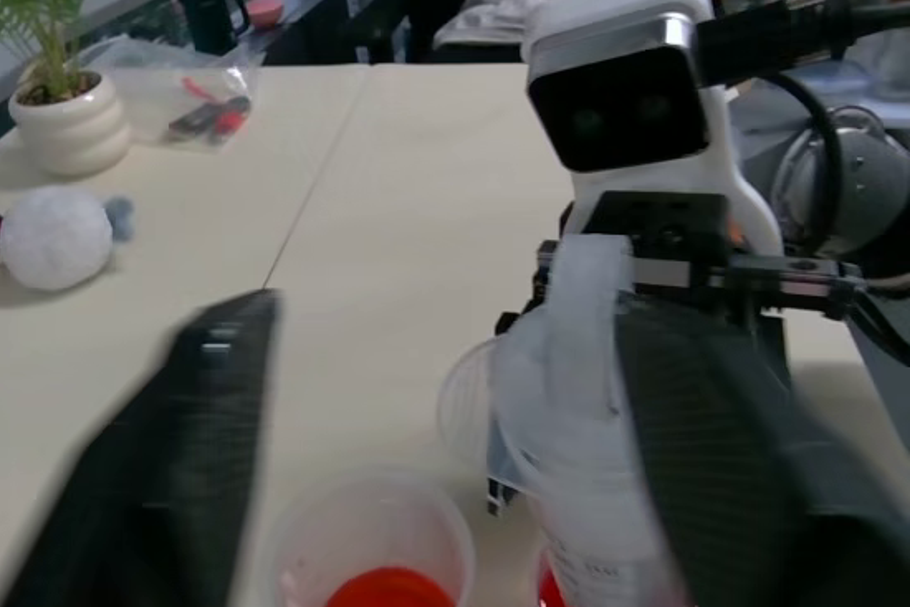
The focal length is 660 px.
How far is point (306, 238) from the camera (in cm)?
51.3
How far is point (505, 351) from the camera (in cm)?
13.6
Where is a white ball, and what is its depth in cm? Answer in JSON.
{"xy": [55, 237], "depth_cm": 46.7}
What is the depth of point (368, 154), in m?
0.608
